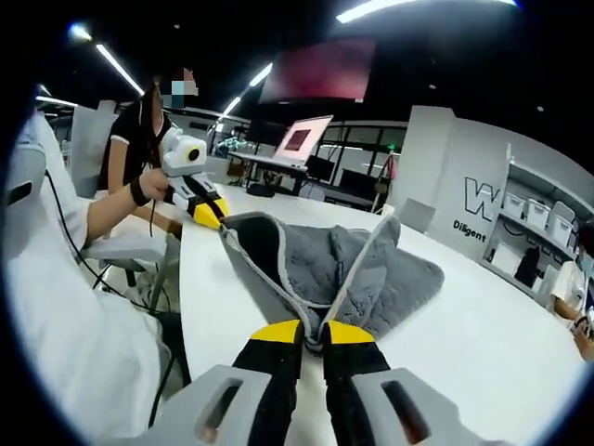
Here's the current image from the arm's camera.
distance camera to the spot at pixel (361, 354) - 7 centimetres
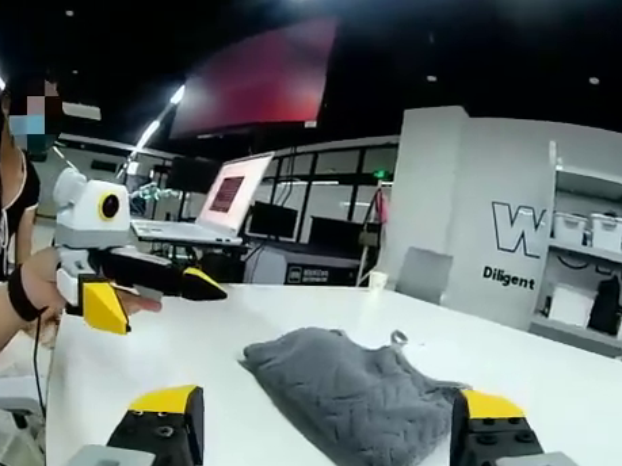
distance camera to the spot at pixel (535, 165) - 207 centimetres
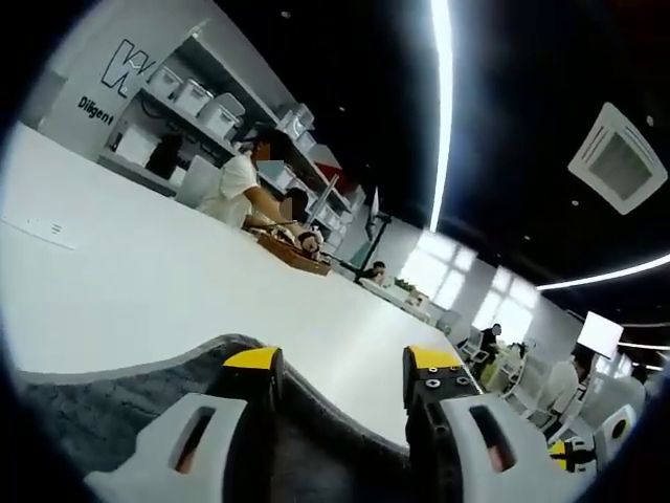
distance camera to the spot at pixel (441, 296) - 498 centimetres
